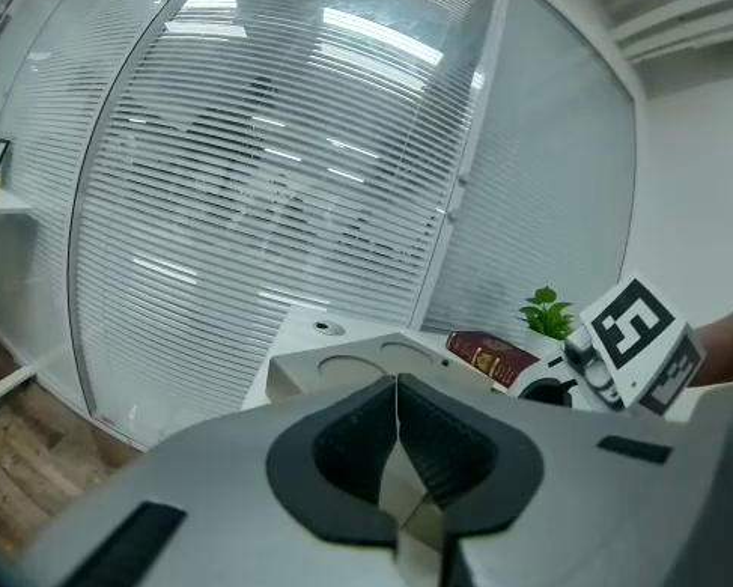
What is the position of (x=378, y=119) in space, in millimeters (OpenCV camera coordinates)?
(18, -424, 463)

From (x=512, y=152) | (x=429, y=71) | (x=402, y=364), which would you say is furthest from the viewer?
(x=512, y=152)

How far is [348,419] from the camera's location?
7.6 centimetres

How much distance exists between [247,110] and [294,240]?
13.11 inches

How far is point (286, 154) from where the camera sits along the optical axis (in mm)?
454

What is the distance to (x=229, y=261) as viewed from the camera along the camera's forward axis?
48.8 cm

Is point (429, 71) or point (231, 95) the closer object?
point (231, 95)

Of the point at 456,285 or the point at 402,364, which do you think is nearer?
the point at 402,364

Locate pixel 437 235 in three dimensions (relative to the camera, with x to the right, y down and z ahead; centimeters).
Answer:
(18.1, -14.9, 55.2)

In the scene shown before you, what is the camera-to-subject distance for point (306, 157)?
46.3 cm

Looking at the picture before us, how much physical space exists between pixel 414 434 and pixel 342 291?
1.539ft

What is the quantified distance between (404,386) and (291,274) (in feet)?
1.54

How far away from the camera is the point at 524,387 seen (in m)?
0.18

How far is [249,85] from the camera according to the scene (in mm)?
390

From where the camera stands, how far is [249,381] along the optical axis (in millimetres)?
559

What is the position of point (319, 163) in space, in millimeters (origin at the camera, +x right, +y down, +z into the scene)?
(-114, -295, 472)

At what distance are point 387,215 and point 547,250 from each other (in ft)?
1.93

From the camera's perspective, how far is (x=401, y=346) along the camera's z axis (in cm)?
34.4

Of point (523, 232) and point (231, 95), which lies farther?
point (523, 232)

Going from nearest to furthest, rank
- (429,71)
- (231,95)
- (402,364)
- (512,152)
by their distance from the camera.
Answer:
(402,364) < (231,95) < (429,71) < (512,152)

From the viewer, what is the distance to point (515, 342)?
0.70m

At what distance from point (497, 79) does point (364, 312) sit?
2.772ft

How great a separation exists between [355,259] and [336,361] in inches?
12.90
